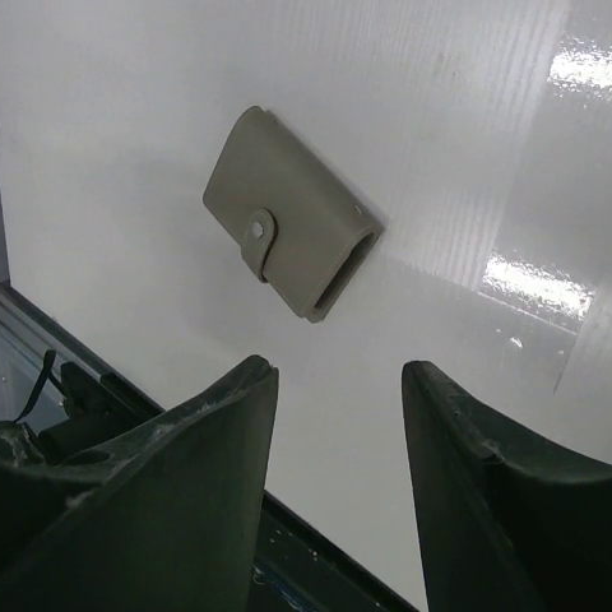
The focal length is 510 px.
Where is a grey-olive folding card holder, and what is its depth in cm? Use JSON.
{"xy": [302, 230], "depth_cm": 27.6}
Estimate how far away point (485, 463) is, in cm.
7.2
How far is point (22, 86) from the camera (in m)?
0.423
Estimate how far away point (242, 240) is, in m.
0.302
